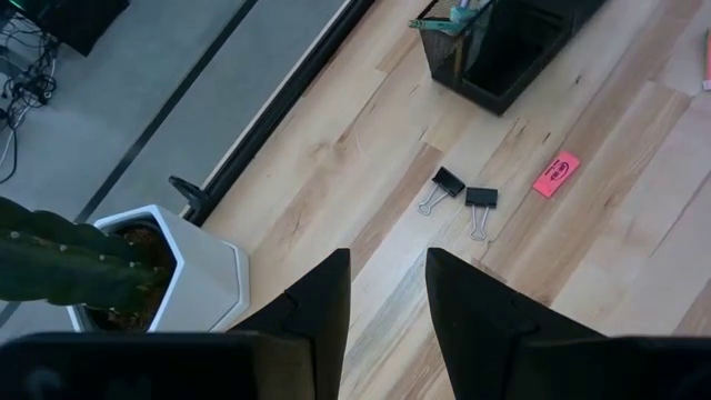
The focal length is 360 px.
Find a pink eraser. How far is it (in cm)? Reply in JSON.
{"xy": [556, 175], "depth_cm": 37.8}
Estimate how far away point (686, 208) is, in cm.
33.8
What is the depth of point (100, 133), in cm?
189.7
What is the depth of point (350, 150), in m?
0.46
